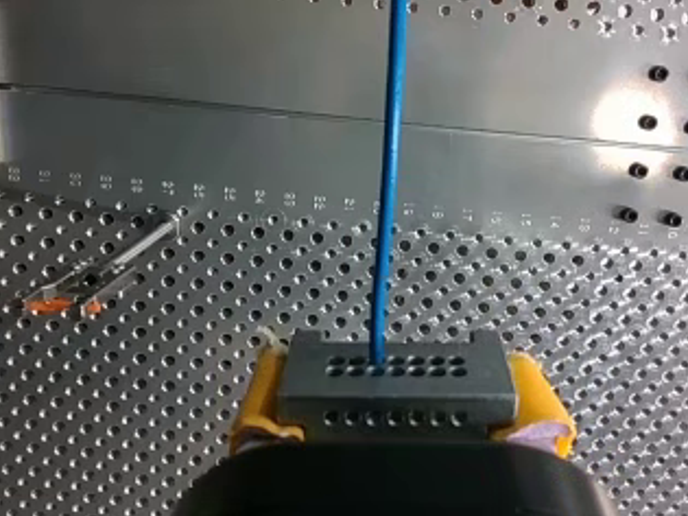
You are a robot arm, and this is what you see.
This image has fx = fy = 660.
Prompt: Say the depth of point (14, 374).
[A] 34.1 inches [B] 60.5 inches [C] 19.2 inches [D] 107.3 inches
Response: C

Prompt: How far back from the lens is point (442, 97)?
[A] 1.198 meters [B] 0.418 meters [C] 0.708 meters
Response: B

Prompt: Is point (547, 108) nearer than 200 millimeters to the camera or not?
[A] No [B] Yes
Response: A

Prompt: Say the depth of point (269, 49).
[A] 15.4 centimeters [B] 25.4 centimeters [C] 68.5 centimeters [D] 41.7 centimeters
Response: D

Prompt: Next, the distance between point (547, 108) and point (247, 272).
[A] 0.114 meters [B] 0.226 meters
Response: B

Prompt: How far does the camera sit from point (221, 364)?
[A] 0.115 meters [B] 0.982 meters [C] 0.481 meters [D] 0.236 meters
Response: C

